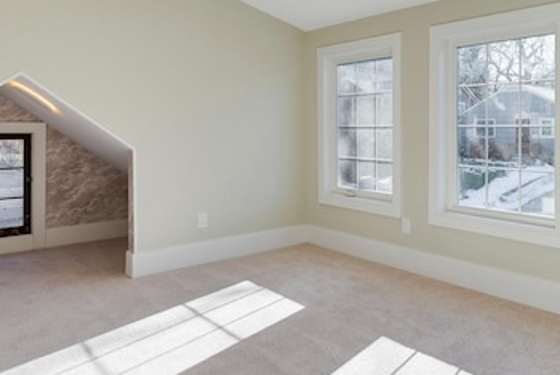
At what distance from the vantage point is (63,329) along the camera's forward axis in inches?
127

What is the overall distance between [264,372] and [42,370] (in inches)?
43.3

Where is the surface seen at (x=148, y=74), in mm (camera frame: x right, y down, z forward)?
(-1052, -947, 4043)

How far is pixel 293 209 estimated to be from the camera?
16.4 ft

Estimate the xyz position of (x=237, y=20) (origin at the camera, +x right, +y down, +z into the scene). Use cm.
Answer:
(-38, -157, 438)

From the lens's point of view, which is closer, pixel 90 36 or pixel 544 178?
pixel 544 178

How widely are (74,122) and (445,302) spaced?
3487mm

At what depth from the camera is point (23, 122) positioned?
518cm

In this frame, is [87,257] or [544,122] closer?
[544,122]

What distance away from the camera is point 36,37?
3627 millimetres

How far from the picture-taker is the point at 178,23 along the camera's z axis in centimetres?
411

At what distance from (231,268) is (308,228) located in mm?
1061

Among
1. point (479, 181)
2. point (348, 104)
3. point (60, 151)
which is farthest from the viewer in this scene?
point (60, 151)

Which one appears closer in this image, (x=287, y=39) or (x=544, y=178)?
(x=544, y=178)

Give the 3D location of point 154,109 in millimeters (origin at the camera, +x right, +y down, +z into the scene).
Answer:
(-1005, -664, 4101)

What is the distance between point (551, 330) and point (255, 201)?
2845mm

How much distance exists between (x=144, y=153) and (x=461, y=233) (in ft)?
8.60

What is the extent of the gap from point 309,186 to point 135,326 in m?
2.30

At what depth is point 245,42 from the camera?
4456 mm

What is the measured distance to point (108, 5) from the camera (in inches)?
151

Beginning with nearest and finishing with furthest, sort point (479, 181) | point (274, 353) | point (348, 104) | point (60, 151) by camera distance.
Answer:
1. point (274, 353)
2. point (479, 181)
3. point (348, 104)
4. point (60, 151)

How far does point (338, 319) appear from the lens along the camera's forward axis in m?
3.04

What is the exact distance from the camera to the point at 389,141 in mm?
4119
